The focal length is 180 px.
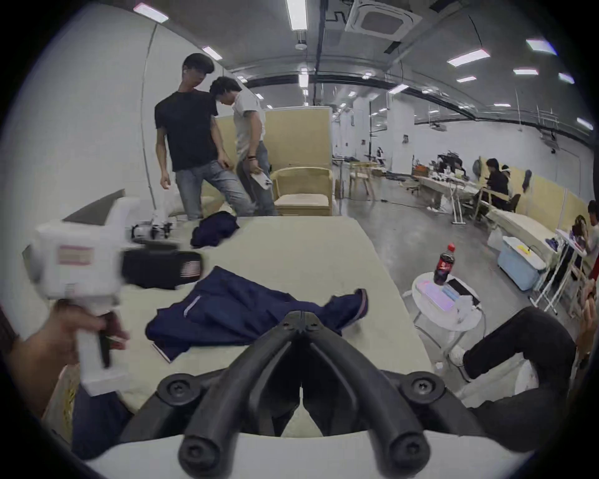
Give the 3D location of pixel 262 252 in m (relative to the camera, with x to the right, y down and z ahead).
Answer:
(-0.164, 0.054, 0.767)

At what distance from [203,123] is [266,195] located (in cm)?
74.1

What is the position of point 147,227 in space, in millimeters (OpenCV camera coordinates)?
(-1078, -85, 957)

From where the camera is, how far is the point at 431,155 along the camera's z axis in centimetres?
589.1

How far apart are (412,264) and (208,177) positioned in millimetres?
1847

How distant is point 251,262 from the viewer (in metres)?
0.70

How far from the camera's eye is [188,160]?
1.00 m

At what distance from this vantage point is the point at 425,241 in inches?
68.67

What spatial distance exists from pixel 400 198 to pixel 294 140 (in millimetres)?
2783

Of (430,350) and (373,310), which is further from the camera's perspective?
(430,350)

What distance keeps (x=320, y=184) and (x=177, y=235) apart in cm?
141.4

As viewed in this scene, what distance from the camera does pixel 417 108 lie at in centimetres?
503.1

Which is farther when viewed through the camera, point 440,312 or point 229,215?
point 229,215

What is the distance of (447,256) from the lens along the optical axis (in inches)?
19.05

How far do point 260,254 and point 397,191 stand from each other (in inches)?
168.43

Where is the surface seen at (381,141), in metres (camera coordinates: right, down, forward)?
(3.405, -4.081, 6.138)

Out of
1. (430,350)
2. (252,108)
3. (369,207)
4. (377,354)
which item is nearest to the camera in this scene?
(377,354)

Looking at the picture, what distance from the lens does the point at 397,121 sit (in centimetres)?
544.9

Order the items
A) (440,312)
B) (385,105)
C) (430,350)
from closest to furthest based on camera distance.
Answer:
(440,312) → (430,350) → (385,105)

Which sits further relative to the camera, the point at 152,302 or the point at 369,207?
the point at 369,207

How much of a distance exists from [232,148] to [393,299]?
220.3 centimetres

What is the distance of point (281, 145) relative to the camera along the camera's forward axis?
6.014ft

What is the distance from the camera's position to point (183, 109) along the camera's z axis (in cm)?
76.4
